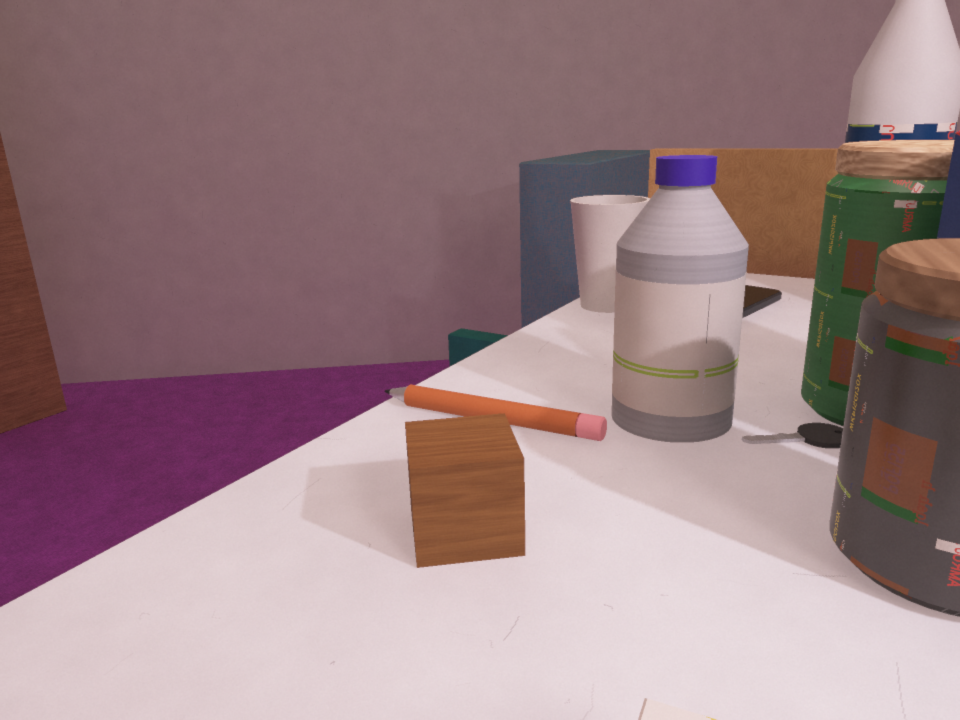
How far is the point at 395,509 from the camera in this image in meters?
0.328

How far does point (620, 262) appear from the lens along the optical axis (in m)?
0.378

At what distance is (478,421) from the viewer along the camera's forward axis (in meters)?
0.310

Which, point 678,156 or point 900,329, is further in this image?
point 678,156

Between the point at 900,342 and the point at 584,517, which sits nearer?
the point at 900,342

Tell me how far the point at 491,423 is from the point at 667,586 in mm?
95

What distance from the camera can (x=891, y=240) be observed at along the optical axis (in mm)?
349

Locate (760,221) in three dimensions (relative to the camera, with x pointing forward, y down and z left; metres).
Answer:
(0.772, -0.149, -0.301)

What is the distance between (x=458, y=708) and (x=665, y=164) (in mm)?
267

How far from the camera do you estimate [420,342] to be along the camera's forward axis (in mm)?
3120

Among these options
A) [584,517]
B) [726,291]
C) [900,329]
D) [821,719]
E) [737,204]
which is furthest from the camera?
[737,204]

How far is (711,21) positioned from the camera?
9.224ft

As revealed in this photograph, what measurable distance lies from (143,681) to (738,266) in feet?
1.014

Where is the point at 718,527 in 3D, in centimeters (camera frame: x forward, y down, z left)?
(30.5, 7.1, -10.1)

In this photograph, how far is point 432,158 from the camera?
2.875 metres

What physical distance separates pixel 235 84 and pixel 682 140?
1775 millimetres

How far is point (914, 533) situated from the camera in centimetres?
24.4
